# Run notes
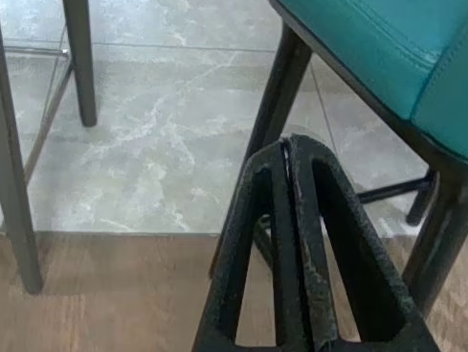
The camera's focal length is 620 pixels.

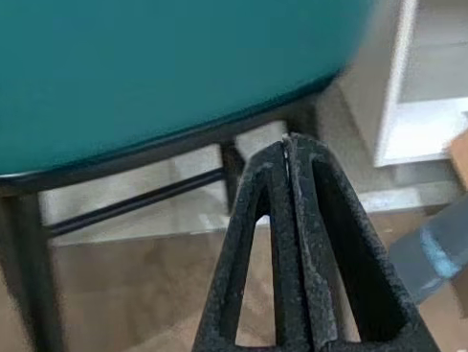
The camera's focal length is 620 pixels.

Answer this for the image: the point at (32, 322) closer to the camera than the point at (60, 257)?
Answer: yes
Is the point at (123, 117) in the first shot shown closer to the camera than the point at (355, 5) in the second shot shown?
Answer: no
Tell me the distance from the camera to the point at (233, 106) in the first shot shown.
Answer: about 1.40m
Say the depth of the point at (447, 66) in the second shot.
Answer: about 1.29m
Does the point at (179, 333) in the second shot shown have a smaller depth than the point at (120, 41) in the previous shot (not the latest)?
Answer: yes
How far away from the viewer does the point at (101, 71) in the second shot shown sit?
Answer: about 0.38m
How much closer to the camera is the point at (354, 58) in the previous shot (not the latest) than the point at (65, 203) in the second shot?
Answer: 0.68m
